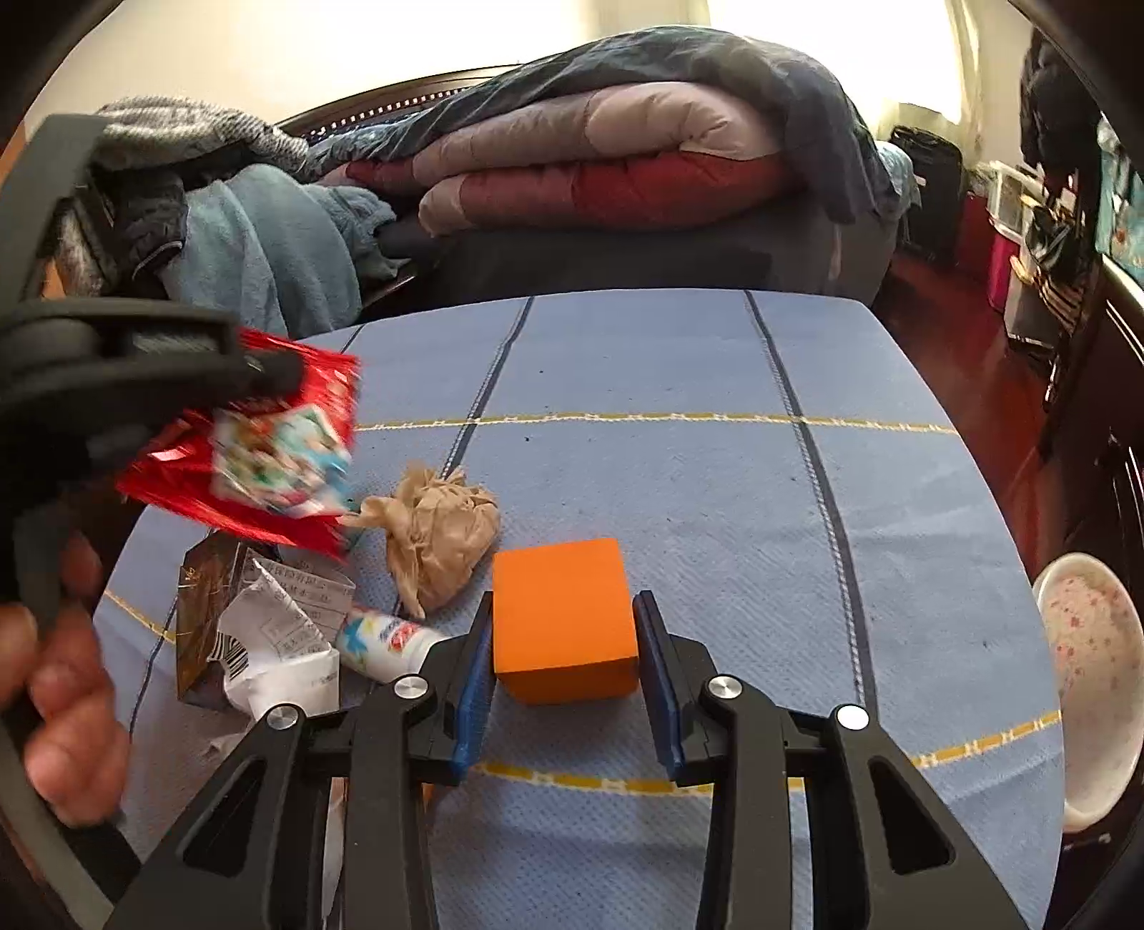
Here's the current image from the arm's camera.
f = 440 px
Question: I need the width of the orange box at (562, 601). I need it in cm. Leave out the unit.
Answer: 3.4

